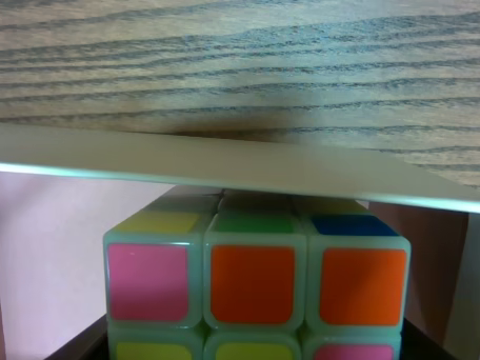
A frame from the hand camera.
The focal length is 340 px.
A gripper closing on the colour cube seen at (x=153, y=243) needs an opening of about 2 cm.
